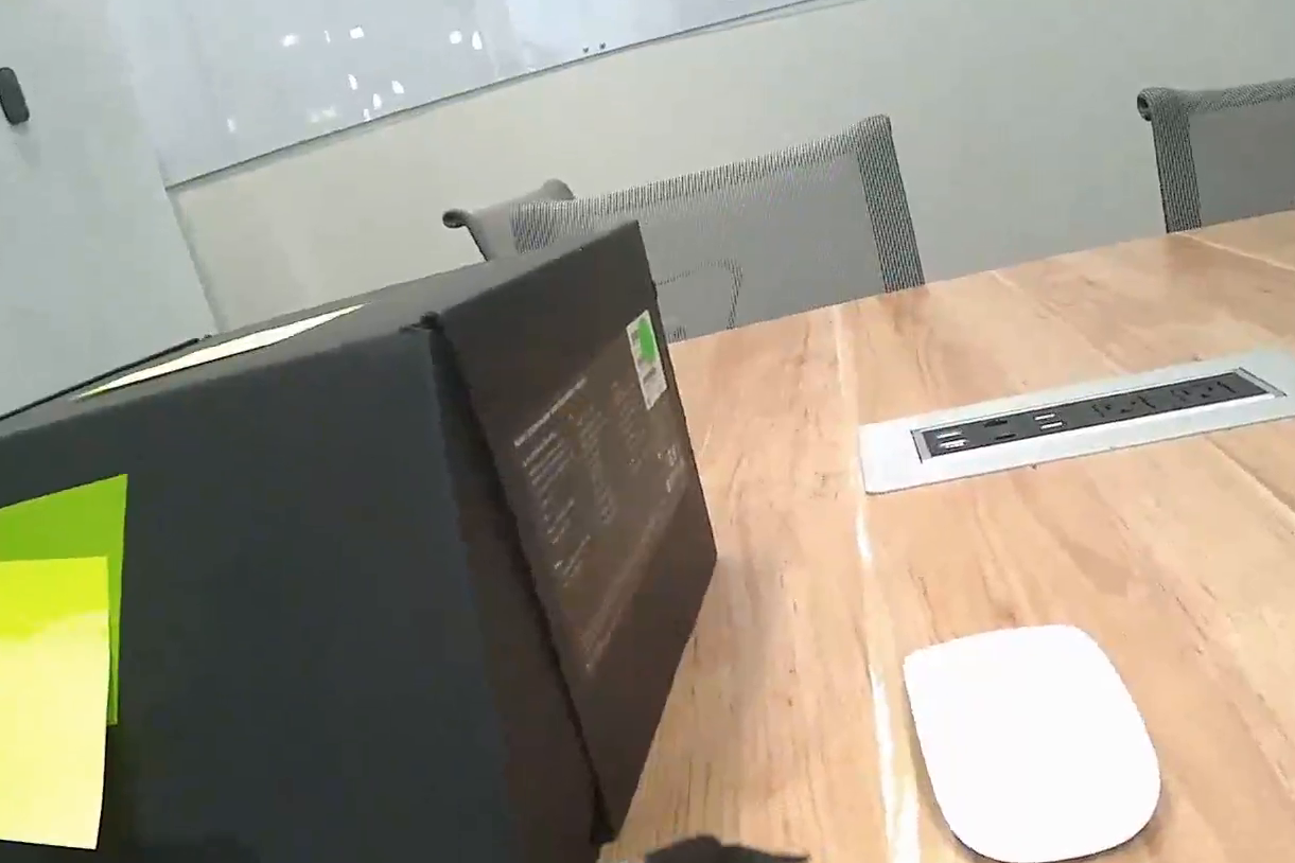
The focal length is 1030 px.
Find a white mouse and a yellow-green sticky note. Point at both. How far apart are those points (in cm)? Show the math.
White mouse: pixel (1035, 744), depth: about 26.8 cm
Yellow-green sticky note: pixel (9, 664), depth: about 26.3 cm
Gap in the image plane: about 27.7 cm
Depth gap = 26.8 - 26.3 = 0.5 cm
Total distance = sqrt(gap in the image plane^2 + depth gap^2) = sqrt(27.7^2 + 0.5^2) = 27.7 cm
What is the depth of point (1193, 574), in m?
0.357
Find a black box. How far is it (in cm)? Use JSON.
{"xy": [414, 525], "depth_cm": 23.7}
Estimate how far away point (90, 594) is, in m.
0.258
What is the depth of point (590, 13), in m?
2.536
